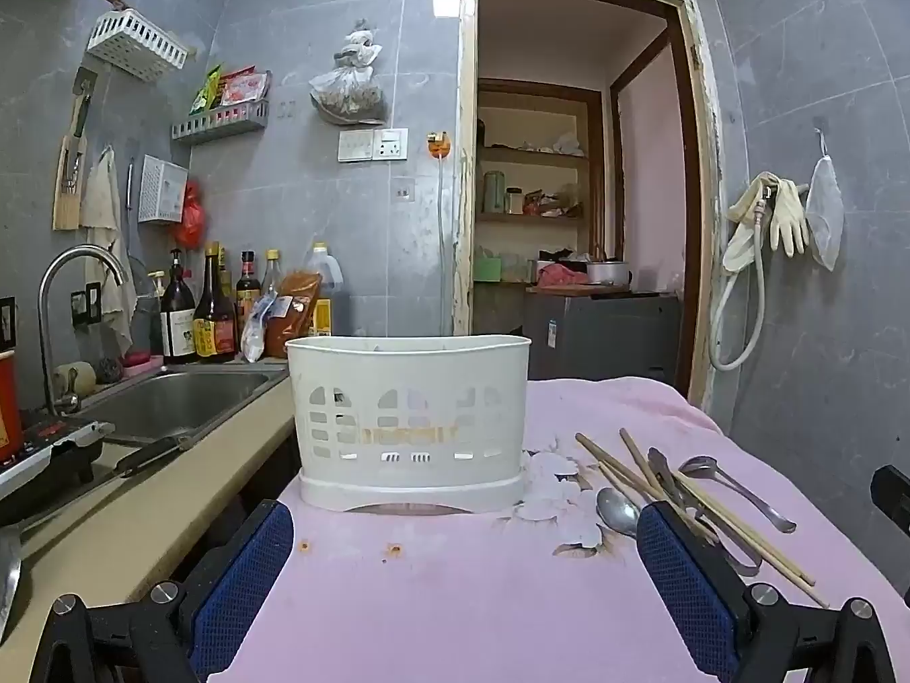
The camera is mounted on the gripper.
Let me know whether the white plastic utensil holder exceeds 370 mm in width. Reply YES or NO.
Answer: NO
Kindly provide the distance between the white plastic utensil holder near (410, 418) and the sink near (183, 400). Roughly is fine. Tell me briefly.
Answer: The distance is about 690 mm.
